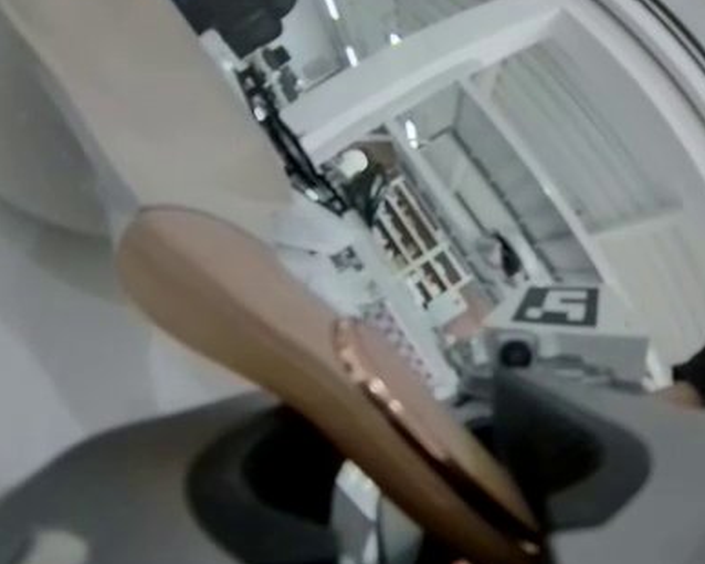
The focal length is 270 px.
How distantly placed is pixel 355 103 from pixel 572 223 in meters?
1.075

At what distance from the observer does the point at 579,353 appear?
0.114 metres

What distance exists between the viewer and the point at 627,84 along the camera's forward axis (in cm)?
71.6

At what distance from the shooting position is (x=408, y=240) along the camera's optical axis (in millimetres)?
5681

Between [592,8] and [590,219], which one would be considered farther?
[590,219]

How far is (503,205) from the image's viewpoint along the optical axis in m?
1.466

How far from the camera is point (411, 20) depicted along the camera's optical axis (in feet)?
8.191

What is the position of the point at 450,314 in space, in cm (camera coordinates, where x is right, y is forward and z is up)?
(192.3, 528.9, -70.0)

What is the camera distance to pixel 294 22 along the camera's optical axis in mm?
4028

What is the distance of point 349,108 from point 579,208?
8.113 feet

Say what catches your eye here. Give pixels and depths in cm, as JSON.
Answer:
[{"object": "handle", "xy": [315, 344], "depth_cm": 7.4}]

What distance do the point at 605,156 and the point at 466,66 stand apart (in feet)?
4.707

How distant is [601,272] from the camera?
860 mm

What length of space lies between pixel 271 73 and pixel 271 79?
0.141 m

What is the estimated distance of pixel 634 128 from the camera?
2.762 ft

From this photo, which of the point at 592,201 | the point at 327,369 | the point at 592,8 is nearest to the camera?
the point at 327,369

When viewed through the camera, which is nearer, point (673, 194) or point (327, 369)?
point (327, 369)

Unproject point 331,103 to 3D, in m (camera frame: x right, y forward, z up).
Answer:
(-0.123, 1.051, 0.760)
